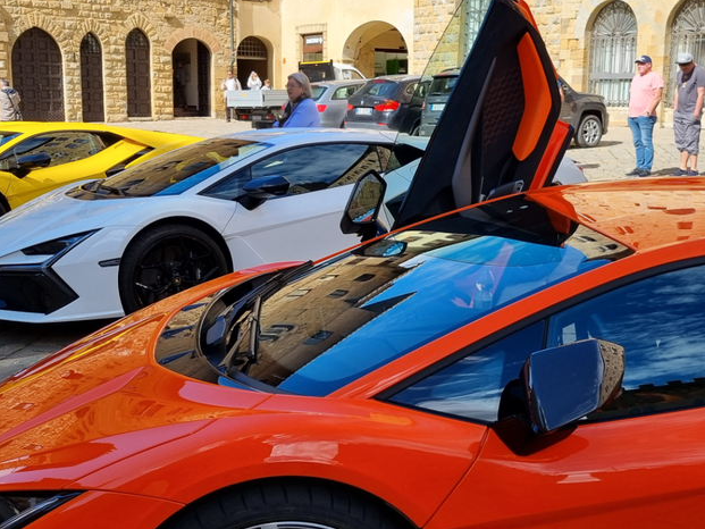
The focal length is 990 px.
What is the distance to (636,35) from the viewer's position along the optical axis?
24.5 meters

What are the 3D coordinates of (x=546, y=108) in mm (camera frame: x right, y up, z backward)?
(830, 667, -4208)

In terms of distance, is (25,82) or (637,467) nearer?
(637,467)

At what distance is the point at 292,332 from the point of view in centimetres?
271

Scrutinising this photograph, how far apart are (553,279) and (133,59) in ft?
106

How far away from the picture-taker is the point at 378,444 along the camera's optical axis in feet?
7.00

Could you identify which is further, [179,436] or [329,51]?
[329,51]

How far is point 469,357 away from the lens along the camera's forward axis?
2245 millimetres

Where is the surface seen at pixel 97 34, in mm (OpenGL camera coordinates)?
(-8098, 7299, -31852)

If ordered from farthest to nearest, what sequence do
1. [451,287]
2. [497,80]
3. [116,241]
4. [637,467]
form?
[116,241], [497,80], [451,287], [637,467]

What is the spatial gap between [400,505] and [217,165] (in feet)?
16.0

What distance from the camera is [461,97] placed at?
4.01m

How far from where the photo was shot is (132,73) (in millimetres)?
32965

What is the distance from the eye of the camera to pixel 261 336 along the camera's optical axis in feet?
9.08

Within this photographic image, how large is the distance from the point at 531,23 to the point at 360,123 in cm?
1426

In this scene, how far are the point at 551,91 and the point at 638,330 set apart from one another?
2.12m

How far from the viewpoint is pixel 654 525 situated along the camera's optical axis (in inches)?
82.4

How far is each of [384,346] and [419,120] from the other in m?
2.65

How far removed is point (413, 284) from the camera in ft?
8.80

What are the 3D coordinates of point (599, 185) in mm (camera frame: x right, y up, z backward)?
(841, 268, -3339)

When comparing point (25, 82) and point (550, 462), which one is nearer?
point (550, 462)

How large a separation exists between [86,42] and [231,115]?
5.10 m

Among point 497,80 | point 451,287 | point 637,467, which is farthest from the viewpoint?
point 497,80
